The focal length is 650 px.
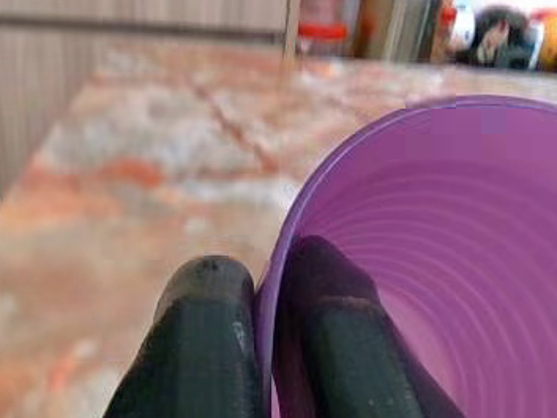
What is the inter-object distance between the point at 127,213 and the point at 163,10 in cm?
57.0

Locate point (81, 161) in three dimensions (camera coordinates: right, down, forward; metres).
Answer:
(-0.162, -0.039, 0.517)

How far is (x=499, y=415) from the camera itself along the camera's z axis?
0.14 metres

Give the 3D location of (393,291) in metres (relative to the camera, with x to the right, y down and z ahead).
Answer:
(0.025, 0.018, 0.146)

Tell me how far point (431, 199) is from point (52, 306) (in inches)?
10.98

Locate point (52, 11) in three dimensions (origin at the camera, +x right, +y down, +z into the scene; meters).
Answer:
(-0.334, -0.292, 0.932)

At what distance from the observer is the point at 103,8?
0.93 meters

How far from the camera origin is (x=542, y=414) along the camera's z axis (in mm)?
133

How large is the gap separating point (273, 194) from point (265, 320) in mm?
423

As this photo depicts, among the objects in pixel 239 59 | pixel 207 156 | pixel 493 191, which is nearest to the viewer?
pixel 493 191

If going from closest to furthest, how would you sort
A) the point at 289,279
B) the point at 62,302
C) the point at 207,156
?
the point at 289,279 → the point at 62,302 → the point at 207,156

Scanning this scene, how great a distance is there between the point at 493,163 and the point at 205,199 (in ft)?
1.23

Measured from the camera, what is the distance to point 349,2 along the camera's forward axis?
4.050 ft

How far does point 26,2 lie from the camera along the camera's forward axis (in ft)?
3.03

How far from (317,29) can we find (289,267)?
113.6cm

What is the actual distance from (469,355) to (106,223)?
0.34 metres

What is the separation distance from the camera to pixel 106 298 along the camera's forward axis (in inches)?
14.33

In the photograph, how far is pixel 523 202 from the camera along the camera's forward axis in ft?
0.43

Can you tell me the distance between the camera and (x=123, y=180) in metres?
0.50

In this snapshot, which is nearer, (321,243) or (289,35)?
(321,243)

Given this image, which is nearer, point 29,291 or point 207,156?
point 29,291

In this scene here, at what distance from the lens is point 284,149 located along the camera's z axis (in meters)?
0.58

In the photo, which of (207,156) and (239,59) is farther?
(239,59)
